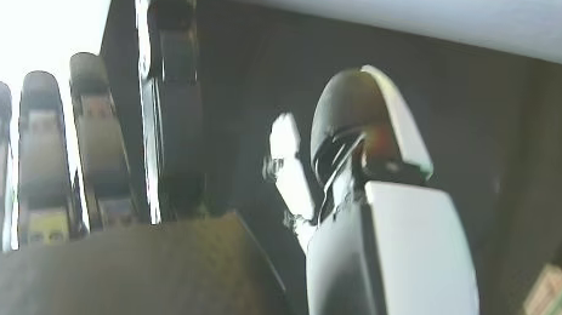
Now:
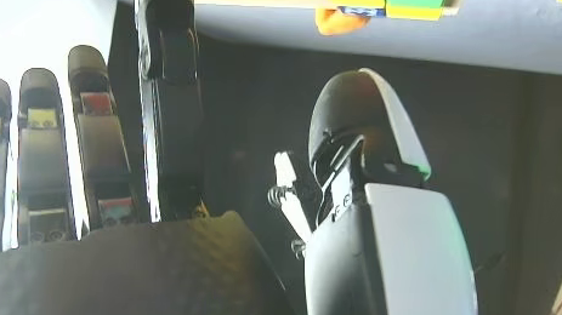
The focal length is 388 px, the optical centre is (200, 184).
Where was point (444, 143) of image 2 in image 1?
[446, 127]
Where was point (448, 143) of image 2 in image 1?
[450, 127]
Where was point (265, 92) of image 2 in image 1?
[269, 57]
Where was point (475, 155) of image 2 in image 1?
[474, 142]
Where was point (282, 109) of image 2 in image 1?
[285, 76]
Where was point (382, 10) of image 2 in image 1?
out of view
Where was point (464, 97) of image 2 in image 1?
[472, 81]
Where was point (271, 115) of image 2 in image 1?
[273, 82]
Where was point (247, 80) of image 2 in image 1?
[252, 42]
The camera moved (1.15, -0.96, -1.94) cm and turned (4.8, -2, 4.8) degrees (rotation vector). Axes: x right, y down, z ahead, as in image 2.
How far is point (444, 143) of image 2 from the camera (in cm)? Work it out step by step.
In image 1: (446, 127)
Lens distortion: too large to triangulate
Depth by eye ≈ 69.5 cm
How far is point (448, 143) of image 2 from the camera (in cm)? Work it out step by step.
In image 1: (450, 127)
Lens distortion: too large to triangulate
Depth by eye ≈ 69.4 cm
